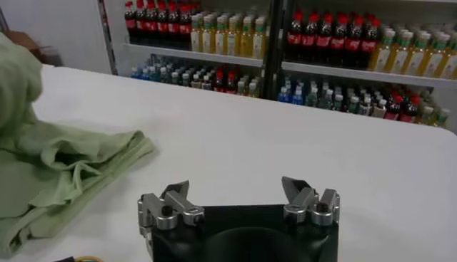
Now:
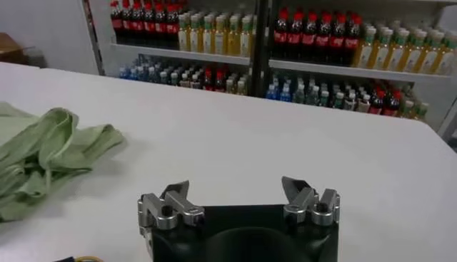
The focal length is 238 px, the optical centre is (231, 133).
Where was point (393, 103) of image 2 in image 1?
[410, 109]
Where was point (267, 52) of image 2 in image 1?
[280, 54]
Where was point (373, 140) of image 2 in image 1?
[393, 148]
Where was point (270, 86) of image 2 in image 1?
[283, 89]
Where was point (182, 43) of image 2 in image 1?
[194, 44]
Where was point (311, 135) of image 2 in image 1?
[327, 141]
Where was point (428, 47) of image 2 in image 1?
[450, 51]
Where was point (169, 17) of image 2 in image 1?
[182, 17]
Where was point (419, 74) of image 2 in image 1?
[440, 79]
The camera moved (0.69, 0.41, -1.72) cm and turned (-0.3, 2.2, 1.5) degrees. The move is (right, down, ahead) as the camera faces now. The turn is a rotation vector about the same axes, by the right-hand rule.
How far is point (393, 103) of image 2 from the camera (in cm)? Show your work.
Same point in image 1: (410, 109)
Lens distortion: small
With the camera's turn undone = (410, 109) rotated by (0.3, -2.2, -1.5) degrees = (396, 104)
Disparity in x = 396 - 393 = 3 px, too small to triangulate
Depth by eye ~ 123.4 cm
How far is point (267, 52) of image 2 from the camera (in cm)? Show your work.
Same point in image 1: (280, 54)
Lens distortion: small
With the camera's turn undone = (280, 54) rotated by (0.3, -2.2, -1.5) degrees = (269, 52)
Disparity in x = 269 - 267 = 2 px, too small to triangulate
Depth by eye ~ 122.2 cm
